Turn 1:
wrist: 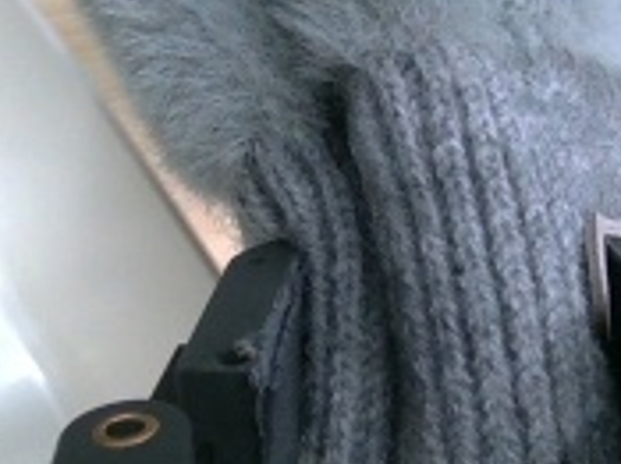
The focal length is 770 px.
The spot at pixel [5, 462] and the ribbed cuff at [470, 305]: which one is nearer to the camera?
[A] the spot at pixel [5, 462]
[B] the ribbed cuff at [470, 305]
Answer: B
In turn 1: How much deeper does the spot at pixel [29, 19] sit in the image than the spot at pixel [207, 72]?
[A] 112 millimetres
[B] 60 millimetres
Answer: A
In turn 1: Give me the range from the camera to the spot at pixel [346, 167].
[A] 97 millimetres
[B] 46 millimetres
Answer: A
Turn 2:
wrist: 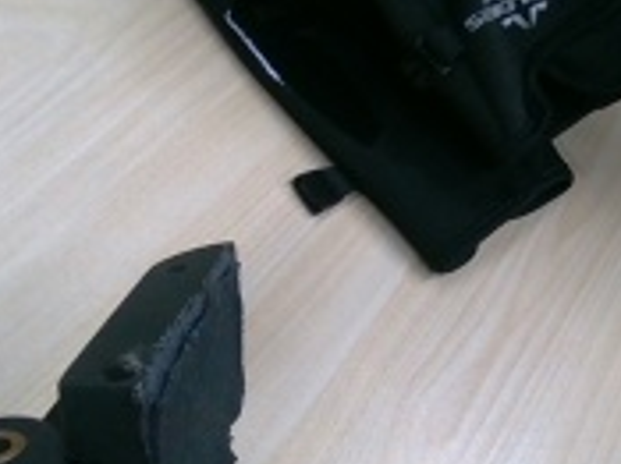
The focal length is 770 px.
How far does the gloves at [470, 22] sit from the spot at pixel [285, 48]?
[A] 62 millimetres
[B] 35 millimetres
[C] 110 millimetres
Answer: A
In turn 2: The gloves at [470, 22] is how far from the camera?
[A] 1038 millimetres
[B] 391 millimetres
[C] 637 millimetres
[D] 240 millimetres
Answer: D
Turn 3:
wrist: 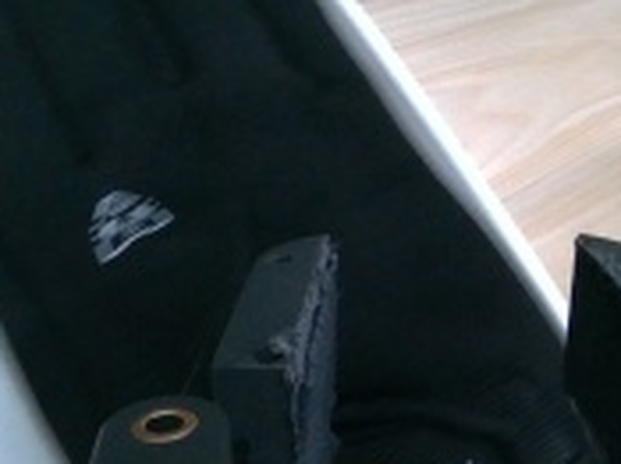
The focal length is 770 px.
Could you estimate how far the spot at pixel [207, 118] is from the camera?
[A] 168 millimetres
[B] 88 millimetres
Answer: A
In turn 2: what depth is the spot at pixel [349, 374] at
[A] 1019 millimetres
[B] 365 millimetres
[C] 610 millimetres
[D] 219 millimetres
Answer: D
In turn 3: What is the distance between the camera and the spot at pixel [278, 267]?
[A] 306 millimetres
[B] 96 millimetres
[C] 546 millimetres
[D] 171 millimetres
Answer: B
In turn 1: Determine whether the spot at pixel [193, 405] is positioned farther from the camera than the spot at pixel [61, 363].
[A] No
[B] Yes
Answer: A
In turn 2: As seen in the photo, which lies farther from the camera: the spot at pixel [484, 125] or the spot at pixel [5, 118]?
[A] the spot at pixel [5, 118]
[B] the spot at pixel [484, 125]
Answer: B
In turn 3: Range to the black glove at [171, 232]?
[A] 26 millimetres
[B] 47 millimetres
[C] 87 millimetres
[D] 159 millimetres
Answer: D
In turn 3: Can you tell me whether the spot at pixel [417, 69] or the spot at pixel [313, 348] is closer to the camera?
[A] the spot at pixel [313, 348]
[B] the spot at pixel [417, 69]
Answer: A
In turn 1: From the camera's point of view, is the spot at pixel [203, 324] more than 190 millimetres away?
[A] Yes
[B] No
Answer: B
